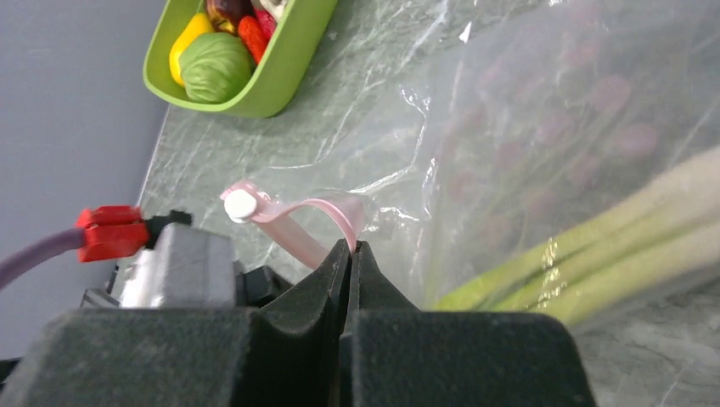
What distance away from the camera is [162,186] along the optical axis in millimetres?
589

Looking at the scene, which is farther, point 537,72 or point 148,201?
point 148,201

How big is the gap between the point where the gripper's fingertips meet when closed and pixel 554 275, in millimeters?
198

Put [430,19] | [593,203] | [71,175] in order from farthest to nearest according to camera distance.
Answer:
[71,175] → [430,19] → [593,203]

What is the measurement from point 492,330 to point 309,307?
0.181 feet

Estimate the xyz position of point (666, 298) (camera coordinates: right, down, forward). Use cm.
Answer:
(20.5, 6.6, 24.9)

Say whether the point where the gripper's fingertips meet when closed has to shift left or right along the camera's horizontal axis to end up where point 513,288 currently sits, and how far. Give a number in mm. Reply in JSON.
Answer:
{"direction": "right", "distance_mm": 121}

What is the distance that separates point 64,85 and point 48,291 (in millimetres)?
327

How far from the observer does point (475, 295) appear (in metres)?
0.30

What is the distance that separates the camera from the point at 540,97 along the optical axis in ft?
1.06

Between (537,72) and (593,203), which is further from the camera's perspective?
(537,72)

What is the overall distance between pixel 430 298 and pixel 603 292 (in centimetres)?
13.4

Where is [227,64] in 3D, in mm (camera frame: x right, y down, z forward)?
(-176, -173, 462)

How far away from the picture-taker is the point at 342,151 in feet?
1.38

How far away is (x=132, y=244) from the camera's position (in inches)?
5.34

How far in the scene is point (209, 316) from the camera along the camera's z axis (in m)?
0.03

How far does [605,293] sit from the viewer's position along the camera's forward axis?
0.26 meters

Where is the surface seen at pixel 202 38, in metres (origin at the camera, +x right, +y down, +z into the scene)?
(-0.212, -0.211, 0.472)

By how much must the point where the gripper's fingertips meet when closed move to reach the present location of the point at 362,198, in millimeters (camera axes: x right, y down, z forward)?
(2, -22, 242)

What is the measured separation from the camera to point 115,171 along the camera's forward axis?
0.63 meters

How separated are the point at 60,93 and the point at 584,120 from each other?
0.70 meters

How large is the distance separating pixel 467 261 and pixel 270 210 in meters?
0.20

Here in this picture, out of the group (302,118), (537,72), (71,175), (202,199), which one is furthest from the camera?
(71,175)

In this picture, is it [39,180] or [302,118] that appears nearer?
[302,118]

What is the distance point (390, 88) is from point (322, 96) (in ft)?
0.31

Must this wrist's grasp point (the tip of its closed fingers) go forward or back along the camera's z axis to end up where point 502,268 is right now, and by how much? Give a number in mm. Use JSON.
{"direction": "forward", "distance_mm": 156}

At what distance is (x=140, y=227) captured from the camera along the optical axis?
0.14 meters
